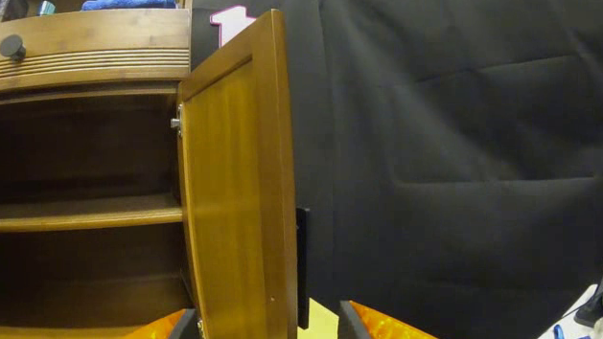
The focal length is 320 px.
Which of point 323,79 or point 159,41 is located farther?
point 323,79

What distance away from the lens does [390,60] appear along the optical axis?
39.2 cm

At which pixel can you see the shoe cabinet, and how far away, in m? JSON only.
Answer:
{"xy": [45, 57], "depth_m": 0.107}

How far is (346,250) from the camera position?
17.62 inches

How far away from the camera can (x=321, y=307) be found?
11.23 inches

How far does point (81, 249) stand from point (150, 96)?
0.645 feet

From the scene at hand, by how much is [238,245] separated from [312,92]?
379 millimetres

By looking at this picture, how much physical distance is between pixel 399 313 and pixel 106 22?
475mm

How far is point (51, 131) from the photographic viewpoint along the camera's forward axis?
0.217 meters

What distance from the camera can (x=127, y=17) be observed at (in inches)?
5.18

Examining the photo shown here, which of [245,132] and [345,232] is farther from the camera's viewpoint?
[345,232]

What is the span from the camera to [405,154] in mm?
383

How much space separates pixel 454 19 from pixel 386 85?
5.76 inches

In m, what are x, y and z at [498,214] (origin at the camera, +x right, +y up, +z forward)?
(0.219, -0.052, 0.285)

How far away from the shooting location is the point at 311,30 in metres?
0.442

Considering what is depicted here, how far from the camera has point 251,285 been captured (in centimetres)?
9.5

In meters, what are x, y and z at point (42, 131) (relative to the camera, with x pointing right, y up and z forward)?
(-0.242, 0.045, 0.212)
